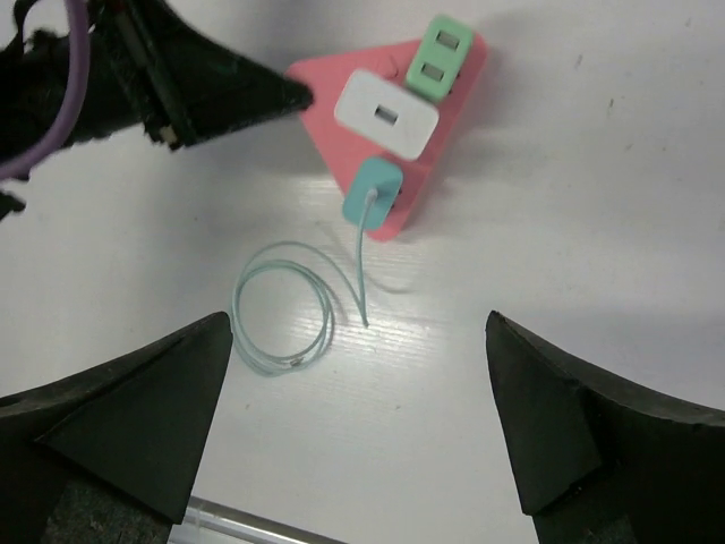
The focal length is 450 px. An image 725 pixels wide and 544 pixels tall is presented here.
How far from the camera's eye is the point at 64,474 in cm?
7.2

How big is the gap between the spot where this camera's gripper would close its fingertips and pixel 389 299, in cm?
20.7

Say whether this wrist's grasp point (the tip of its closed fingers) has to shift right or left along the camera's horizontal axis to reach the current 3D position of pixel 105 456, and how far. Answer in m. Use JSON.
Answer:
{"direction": "left", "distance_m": 0.045}

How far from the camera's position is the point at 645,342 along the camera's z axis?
300 mm

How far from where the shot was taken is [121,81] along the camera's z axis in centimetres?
25.0

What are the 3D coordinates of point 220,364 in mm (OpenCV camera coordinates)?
(-48, 30, 142)

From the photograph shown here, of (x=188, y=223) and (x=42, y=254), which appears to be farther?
(x=42, y=254)

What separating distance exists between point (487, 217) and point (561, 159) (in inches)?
2.46

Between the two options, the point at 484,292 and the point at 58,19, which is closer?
the point at 484,292

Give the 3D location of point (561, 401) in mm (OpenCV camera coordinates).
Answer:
(38, 26, 88)

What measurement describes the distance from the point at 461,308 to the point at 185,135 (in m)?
0.22

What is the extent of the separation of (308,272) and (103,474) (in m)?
0.29

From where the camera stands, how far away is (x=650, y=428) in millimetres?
60

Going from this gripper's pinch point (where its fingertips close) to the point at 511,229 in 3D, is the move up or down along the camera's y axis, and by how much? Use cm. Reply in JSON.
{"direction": "up", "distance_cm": 4.7}

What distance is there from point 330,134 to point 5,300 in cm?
46.2

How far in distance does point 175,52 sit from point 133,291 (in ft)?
0.87

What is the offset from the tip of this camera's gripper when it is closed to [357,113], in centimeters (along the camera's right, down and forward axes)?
(-0.3, -10.5, 9.9)

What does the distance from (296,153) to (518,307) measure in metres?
0.21

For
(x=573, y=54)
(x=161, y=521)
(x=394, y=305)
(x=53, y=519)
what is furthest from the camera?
(x=394, y=305)

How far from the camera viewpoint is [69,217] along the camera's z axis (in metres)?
0.46

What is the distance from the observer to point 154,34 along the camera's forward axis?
0.830 feet

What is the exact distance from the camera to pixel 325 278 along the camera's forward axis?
1.218ft

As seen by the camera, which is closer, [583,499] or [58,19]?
[583,499]

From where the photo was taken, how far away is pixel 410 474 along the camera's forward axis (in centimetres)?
36.6

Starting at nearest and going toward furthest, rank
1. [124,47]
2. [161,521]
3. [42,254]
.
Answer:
[161,521], [124,47], [42,254]

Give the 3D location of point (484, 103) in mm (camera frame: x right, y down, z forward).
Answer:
(80, -118, 315)

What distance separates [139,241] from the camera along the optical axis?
43.2cm
